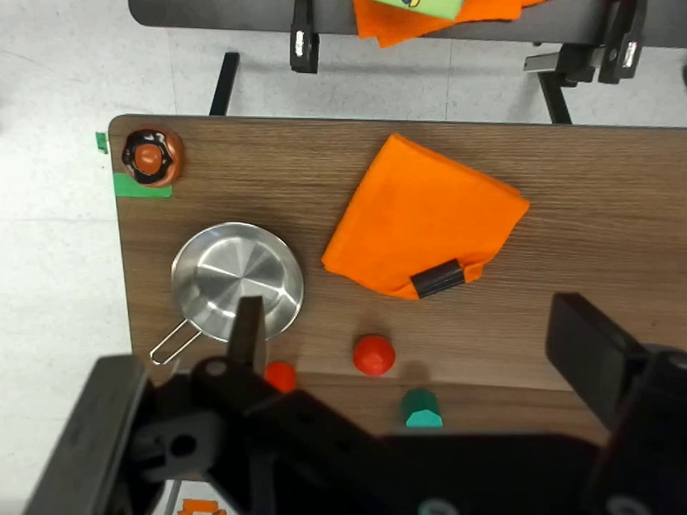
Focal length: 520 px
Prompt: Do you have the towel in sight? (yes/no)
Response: Yes

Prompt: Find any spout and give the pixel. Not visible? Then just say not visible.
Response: not visible

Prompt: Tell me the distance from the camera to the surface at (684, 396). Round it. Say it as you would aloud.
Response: Ten centimetres

